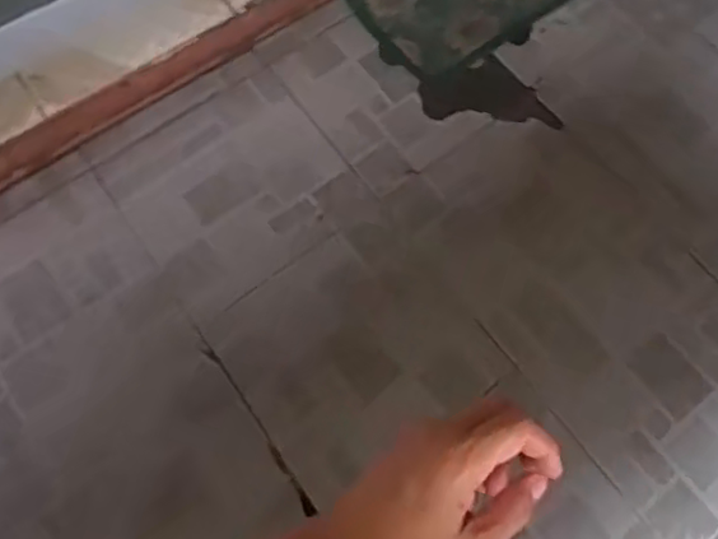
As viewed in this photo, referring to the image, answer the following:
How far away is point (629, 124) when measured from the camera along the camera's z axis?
1.470 meters

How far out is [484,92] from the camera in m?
1.521

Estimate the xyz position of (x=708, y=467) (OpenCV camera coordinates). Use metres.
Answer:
(0.581, 0.319, 1.285)

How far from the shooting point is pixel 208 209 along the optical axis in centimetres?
147.5

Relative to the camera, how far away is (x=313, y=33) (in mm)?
1558

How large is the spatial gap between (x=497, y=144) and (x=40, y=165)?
868mm

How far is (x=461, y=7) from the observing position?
1524 mm

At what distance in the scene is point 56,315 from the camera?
1.433 m

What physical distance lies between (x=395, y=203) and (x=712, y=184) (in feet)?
2.030

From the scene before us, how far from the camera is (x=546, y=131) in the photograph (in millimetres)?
1484

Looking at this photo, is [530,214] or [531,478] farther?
[530,214]

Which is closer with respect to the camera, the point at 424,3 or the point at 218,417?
the point at 218,417

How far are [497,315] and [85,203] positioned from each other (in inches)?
31.13

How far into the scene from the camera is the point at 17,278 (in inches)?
57.54

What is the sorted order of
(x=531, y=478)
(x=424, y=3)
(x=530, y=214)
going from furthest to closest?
(x=424, y=3), (x=530, y=214), (x=531, y=478)

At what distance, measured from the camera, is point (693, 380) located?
1289 mm

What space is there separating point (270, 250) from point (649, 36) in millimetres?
864

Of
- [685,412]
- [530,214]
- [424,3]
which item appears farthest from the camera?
[424,3]

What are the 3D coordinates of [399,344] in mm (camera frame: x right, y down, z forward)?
(79, 127, 1422)

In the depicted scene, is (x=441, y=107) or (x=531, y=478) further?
(x=441, y=107)

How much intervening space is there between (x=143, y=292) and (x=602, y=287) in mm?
822

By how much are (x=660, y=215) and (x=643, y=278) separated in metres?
0.169

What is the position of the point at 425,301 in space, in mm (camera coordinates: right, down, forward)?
(129, 52, 1442)
